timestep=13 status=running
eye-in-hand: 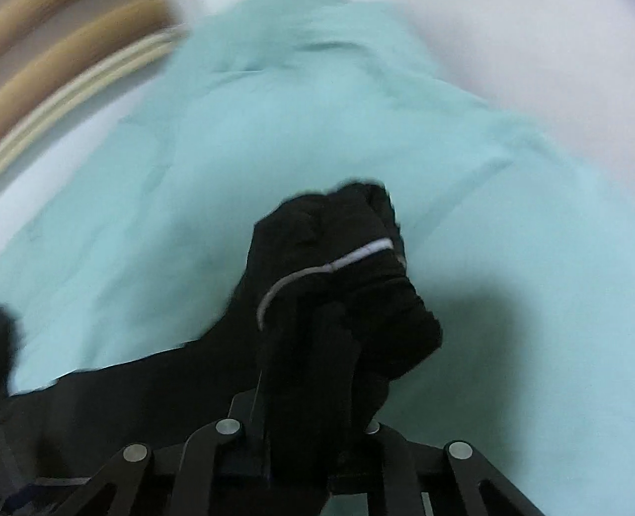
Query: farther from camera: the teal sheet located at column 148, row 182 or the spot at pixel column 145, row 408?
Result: the teal sheet located at column 148, row 182
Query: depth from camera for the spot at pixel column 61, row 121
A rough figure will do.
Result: 47 centimetres
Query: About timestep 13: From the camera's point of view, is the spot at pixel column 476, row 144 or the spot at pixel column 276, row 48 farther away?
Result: the spot at pixel column 276, row 48
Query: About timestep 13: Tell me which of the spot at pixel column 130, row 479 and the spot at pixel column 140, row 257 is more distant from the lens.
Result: the spot at pixel column 140, row 257
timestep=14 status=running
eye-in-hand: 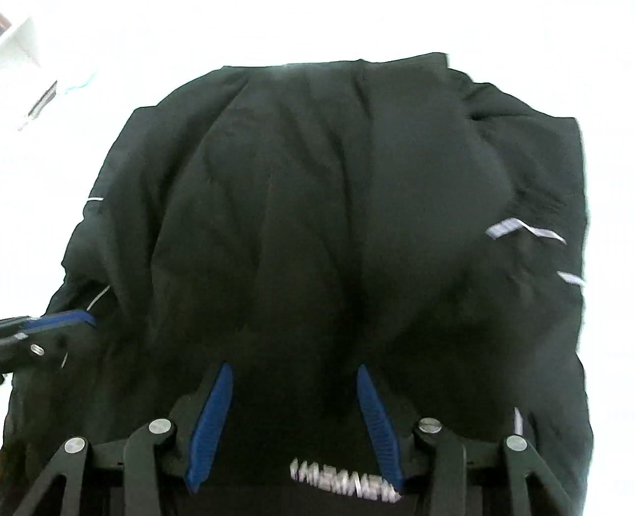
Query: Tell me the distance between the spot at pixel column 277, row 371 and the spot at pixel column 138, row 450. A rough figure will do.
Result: 10 centimetres
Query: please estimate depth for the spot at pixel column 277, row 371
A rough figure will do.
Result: 15 centimetres
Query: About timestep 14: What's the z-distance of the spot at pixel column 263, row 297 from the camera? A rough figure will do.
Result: 16 centimetres
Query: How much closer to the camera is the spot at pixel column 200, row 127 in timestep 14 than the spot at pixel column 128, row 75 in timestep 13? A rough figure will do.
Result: 31 centimetres
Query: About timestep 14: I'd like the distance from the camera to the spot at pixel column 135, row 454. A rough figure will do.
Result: 6 centimetres
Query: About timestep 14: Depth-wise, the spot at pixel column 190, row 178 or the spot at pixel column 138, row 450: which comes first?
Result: the spot at pixel column 138, row 450
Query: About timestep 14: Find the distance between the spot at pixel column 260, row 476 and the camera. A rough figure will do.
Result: 13 centimetres
